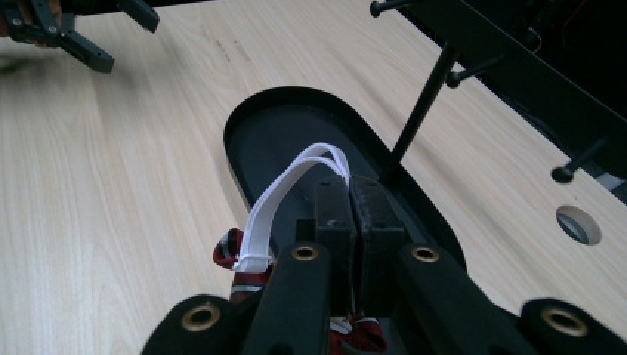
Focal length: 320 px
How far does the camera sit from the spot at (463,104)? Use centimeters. 45.2 centimeters
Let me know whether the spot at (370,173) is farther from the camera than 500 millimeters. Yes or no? no
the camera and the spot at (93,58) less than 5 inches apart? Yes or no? no
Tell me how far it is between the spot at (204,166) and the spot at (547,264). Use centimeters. 36.0 centimeters
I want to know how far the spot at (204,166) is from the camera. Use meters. 0.332 meters
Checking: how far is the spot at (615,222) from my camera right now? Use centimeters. 36.2 centimeters
